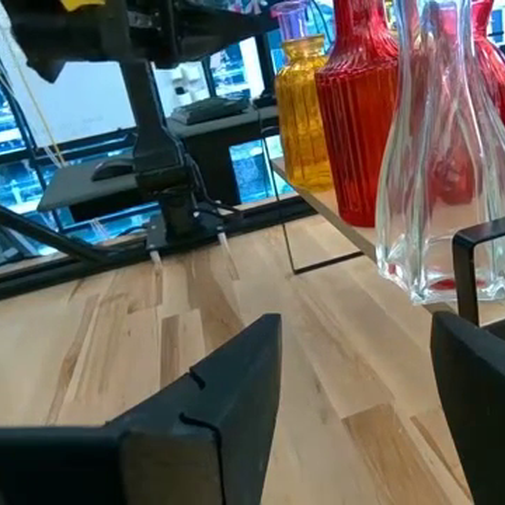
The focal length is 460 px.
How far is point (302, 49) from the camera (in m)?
0.34
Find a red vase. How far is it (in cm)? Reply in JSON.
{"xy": [358, 75], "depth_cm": 23.3}
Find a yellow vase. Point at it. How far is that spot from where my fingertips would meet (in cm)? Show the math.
Where the fingertips would meet: at (359, 332), depth ≈ 10.9 cm
Yellow vase: at (309, 173), depth ≈ 36.5 cm
Forward = object depth - fingertip depth = 36.5 - 10.9 = 25.6 cm
Right of the fingertips ≈ -1.5 cm
Down from the fingertips ≈ -8.3 cm
Straight-line distance = √(forward² + right² + down²) = √(25.6² + (-1.5)² + (-8.3)²) = 27.0 cm
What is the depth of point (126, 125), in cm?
325.7
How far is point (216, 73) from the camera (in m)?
3.07
